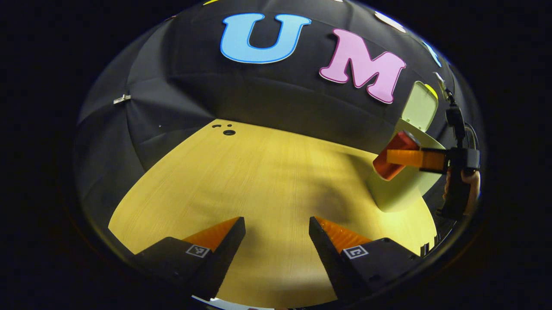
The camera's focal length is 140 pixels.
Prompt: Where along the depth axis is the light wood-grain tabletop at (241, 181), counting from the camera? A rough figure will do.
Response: Around 0.36m.

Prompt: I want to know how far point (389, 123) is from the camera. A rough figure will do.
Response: It's about 0.48m away.

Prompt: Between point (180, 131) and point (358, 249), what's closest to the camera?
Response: That's point (358, 249).

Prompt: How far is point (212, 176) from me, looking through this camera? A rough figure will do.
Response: Somewhere near 0.35m.

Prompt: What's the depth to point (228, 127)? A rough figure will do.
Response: It's about 0.60m away.

